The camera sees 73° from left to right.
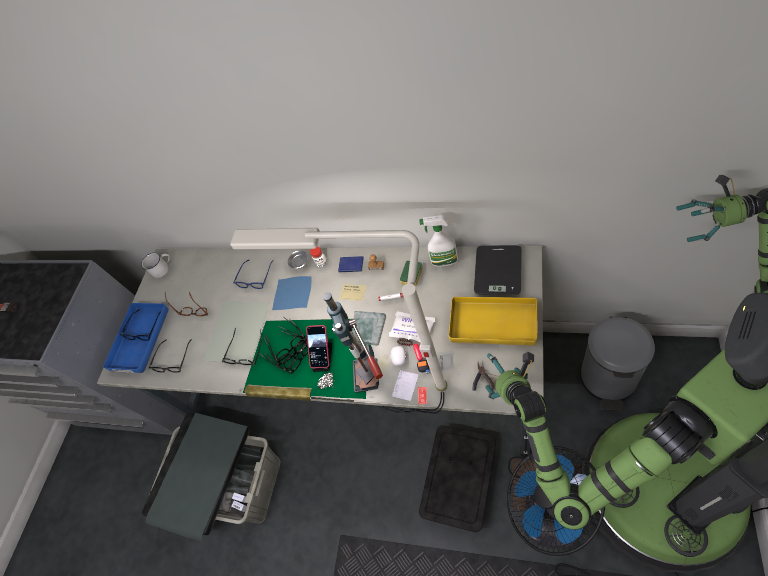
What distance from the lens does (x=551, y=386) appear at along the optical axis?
2.454m

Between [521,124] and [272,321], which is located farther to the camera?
[272,321]

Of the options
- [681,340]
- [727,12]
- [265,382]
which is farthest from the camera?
[681,340]

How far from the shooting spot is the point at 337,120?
162.4 centimetres

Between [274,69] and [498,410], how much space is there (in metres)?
1.251

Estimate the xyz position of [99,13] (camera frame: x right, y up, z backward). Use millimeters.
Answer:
(-774, 747, -1417)

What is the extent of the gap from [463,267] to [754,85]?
1.033 m

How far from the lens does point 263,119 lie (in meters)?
1.665

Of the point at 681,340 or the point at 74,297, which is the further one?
the point at 681,340

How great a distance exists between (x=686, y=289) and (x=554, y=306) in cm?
53.3

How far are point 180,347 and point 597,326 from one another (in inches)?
67.59

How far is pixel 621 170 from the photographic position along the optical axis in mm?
1634

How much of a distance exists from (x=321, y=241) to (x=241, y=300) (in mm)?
414

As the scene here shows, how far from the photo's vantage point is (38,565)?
2.541m

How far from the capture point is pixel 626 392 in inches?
89.33

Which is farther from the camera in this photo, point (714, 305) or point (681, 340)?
point (681, 340)

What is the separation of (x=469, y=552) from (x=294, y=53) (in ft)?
6.527

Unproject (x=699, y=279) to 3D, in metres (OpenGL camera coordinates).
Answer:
(1.251, 0.034, -2.066)

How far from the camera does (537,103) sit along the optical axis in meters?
1.465

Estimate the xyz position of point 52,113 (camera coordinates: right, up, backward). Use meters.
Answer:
(-1.132, 0.596, -1.779)

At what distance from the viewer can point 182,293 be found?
7.399 ft

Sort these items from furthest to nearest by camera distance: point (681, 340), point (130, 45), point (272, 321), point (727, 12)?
point (681, 340) > point (272, 321) > point (130, 45) > point (727, 12)

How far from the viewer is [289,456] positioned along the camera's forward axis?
2.554 meters
